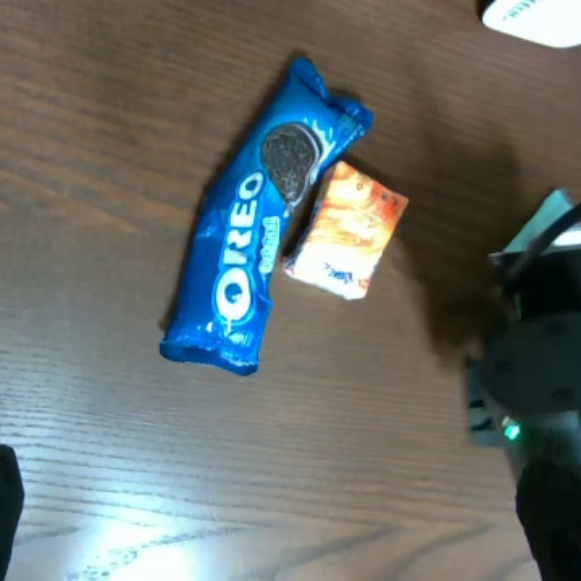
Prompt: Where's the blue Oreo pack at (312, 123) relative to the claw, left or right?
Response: Right.

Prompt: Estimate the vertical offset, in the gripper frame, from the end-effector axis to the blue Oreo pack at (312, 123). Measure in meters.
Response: Up: 0.026 m.

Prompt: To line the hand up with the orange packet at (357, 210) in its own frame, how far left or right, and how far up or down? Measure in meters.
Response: Right: 0.054 m, down: 0.023 m.

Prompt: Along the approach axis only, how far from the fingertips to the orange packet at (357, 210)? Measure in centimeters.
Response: ~23.4 cm.

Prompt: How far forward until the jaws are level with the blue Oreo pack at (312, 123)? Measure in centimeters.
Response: ~24.7 cm.

